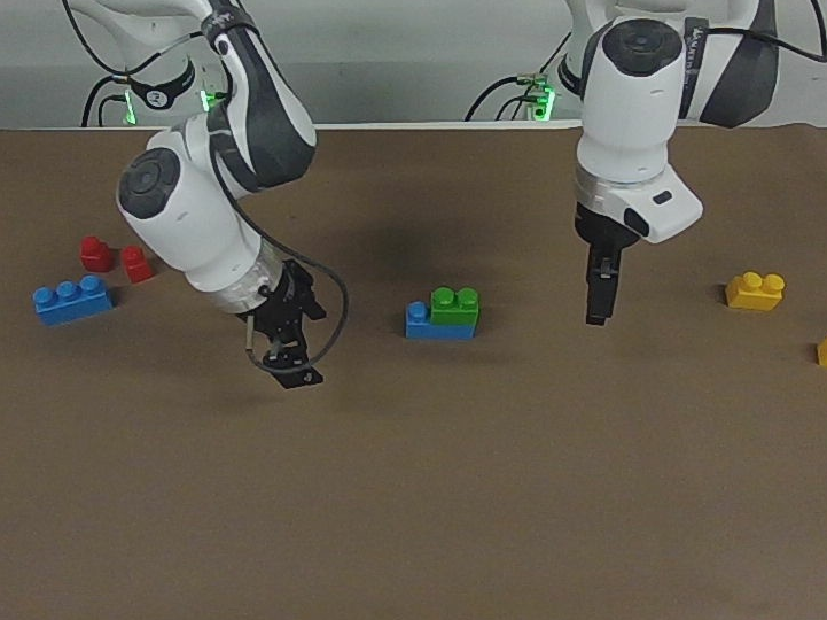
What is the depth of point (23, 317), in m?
1.005
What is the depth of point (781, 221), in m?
1.138
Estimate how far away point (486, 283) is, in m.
1.058
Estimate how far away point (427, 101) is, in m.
2.035
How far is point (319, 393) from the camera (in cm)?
94.8
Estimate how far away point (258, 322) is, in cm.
76.7
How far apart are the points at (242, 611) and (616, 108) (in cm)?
66.4
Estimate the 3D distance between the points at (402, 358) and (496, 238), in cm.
26.0
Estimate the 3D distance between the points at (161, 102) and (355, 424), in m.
0.726
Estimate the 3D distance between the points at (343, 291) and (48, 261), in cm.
45.2
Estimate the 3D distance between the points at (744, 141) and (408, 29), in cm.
91.3
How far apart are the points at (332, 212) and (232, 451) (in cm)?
41.3
